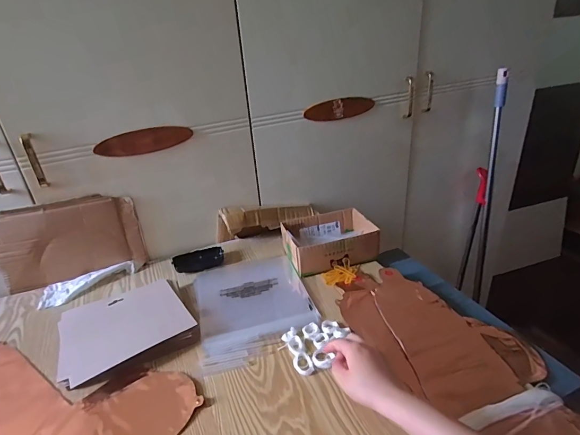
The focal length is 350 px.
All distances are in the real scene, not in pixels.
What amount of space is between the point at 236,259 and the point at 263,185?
203mm

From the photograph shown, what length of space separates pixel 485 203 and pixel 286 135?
74.9cm

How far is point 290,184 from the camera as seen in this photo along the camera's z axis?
92.6cm

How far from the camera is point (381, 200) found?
1072 millimetres

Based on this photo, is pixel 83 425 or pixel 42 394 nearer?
pixel 83 425

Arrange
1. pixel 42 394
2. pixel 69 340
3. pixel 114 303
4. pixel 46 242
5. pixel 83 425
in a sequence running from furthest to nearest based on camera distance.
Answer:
pixel 46 242 → pixel 114 303 → pixel 69 340 → pixel 42 394 → pixel 83 425

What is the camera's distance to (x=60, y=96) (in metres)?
0.64

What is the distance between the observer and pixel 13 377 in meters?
0.55

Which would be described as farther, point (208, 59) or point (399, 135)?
point (399, 135)

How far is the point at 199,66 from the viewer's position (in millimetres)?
743

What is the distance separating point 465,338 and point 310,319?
0.820ft

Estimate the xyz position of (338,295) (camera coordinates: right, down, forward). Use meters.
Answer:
(0.090, 0.145, 0.659)

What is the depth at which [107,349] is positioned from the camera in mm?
558

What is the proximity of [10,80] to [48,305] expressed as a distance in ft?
1.41

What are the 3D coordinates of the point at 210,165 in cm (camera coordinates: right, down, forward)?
(-18.9, -12.2, 82.6)

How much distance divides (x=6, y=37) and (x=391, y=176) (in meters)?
0.94

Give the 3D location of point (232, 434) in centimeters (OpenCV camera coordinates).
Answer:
(-7.5, 27.8, 44.9)

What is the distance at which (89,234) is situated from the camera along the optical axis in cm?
75.1

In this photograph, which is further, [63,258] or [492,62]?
[492,62]

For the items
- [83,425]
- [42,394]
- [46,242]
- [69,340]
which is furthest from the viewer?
[46,242]

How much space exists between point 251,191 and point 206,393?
504 mm

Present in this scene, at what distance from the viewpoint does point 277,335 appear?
59.4 centimetres

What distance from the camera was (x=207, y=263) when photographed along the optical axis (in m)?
0.79
